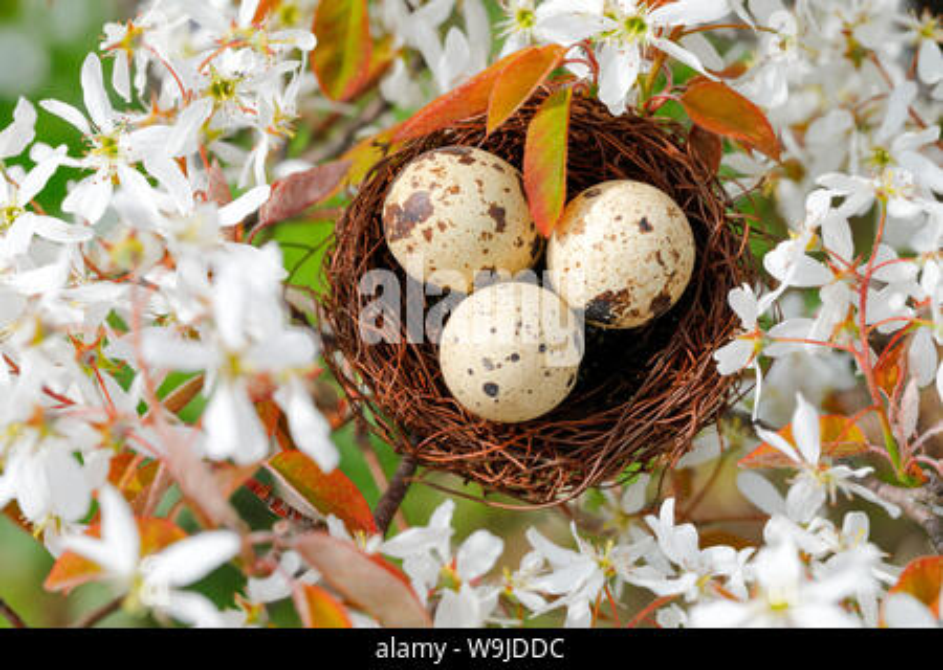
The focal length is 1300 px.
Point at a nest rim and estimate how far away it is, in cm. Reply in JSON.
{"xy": [587, 415], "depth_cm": 24.3}
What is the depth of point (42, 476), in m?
0.185
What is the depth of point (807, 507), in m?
0.219
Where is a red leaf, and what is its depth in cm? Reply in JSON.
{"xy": [547, 160], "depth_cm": 22.1}
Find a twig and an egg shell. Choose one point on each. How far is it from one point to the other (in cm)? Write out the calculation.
Twig: at (395, 493), depth ≈ 23.5 cm
Egg shell: at (459, 218), depth ≈ 23.2 cm
Offset in the image plane ≈ 5.1 cm
Depth offset = 23.5 - 23.2 = 0.3 cm
Total distance = sqrt(offset in the image plane^2 + depth offset^2) = sqrt(5.1^2 + 0.3^2) = 5.1 cm
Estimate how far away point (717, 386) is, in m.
0.228
